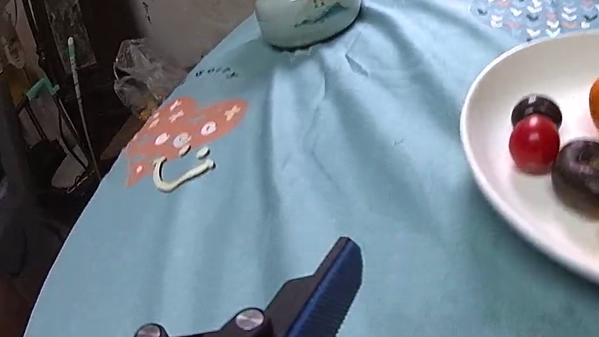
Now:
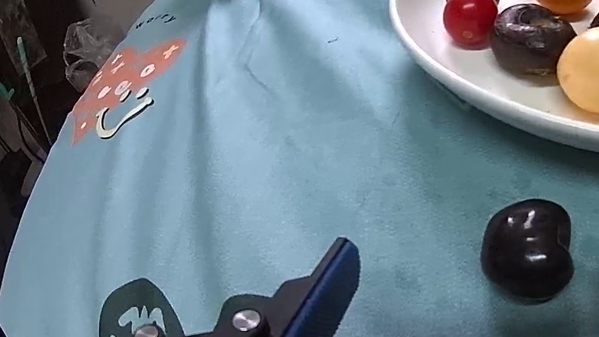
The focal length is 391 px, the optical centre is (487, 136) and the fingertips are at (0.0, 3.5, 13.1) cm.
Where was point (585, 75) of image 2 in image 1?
out of view
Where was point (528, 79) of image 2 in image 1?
[582, 213]
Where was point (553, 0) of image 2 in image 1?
out of view
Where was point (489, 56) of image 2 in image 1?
[548, 185]
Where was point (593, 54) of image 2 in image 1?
out of view
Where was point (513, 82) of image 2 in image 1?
[569, 216]
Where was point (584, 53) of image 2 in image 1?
out of view
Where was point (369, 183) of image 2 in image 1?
[433, 298]
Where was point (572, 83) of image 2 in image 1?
out of view
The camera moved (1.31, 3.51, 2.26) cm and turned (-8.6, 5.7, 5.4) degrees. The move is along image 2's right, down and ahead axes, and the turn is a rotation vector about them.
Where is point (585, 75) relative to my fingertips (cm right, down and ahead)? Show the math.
Match in image 1: out of view, so can't triangulate
Depth by eye ≈ 15.6 cm
Right of the camera ≈ 4.1 cm
Down from the camera ≈ -2.5 cm
From the fingertips = (right, down, depth) - fingertips = (4.1, -2.5, 15.6) - (0.0, 3.5, 13.1) = (4.1, -6.0, 2.5) cm
Between the fingers? no
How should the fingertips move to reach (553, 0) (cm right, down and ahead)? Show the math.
Match in image 1: out of view, so can't triangulate
Depth by eye ≈ 21.9 cm
Right of the camera ≈ 3.9 cm
Down from the camera ≈ -8.0 cm
From the fingertips = (right, down, depth) - fingertips = (3.9, -8.0, 21.9) - (0.0, 3.5, 13.1) = (3.9, -11.5, 8.8) cm
Between the fingers? no
